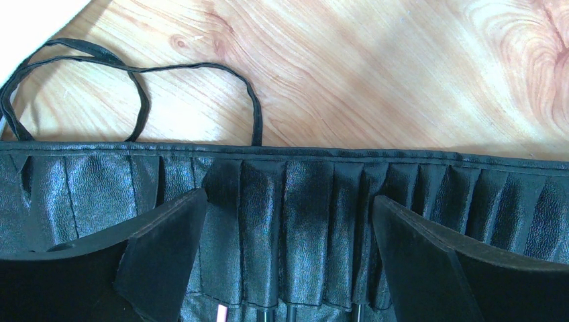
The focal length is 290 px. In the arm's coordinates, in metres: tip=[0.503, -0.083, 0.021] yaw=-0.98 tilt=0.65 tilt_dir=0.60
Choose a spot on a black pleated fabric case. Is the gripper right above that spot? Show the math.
Black pleated fabric case: pixel (287, 253)
Where the gripper would land: (288, 199)
Offset right in the image ≈ 0.000 m
Offset up in the image ≈ -0.028 m
Image right, in the arm's axes = (cos(yaw), sin(yaw)) = (cos(-0.98), sin(-0.98)) = (0.557, -0.830)
Image up, in the arm's axes = (-sin(yaw), cos(yaw)) = (0.830, 0.557)
Move = offset right * image right + offset up * image up = 0.000 * (0.557, -0.830) + (-0.028) * (0.830, 0.557) = (-0.023, -0.016) m
Target = tip + move = (0.503, -0.083) + (-0.023, -0.016) = (0.480, -0.099) m
Distance to move = sqrt((-0.023)^2 + (-0.016)^2) = 0.028 m
Lined up (within 0.02 m)? 0.028 >= 0.02, so no
